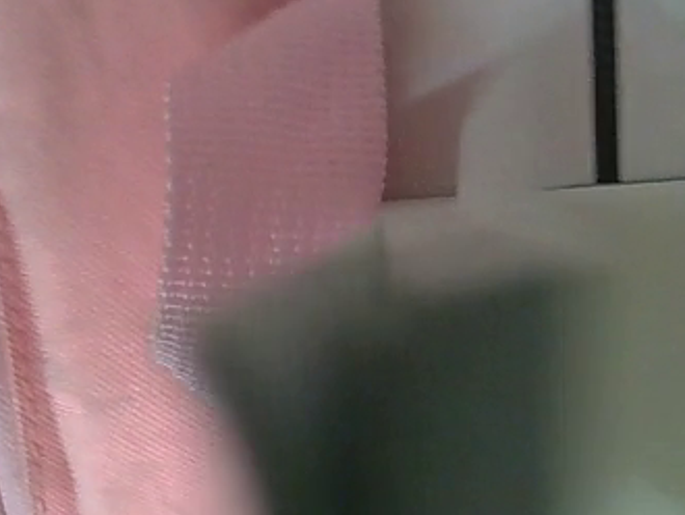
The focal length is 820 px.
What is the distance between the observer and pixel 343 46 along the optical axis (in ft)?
0.397

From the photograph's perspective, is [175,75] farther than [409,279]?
No

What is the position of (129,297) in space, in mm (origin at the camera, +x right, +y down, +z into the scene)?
(-31, 6, 119)

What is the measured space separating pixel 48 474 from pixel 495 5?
10.4cm

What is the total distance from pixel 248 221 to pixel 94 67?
0.095 ft

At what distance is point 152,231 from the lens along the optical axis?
118 millimetres

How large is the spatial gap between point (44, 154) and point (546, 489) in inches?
3.57

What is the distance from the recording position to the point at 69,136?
0.112m

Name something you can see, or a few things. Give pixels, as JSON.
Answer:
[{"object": "blurred grey slab", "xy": [409, 507]}]

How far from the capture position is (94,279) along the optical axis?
4.63 inches

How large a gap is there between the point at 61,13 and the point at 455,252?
0.069m

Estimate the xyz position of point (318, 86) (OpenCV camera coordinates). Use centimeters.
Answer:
(-0.4, -2.4, 11.9)

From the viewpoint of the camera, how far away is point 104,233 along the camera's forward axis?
0.381 feet

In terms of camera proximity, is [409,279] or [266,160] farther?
[409,279]

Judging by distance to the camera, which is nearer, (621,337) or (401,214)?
(621,337)

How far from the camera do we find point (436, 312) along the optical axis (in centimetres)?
13.7

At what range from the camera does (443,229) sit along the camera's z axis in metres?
0.138

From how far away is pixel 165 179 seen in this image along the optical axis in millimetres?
116
